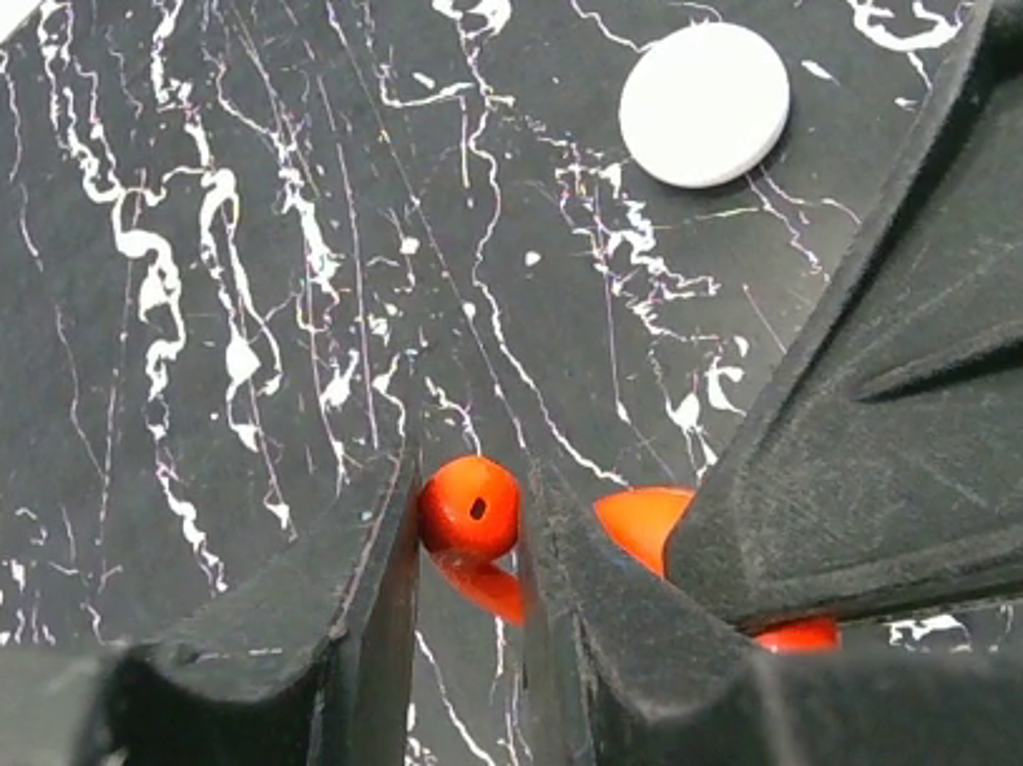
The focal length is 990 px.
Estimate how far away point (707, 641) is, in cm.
7.8
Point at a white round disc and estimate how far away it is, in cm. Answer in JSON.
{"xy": [705, 111], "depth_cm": 28.4}
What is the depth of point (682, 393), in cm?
28.3
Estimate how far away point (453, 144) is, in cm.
34.7
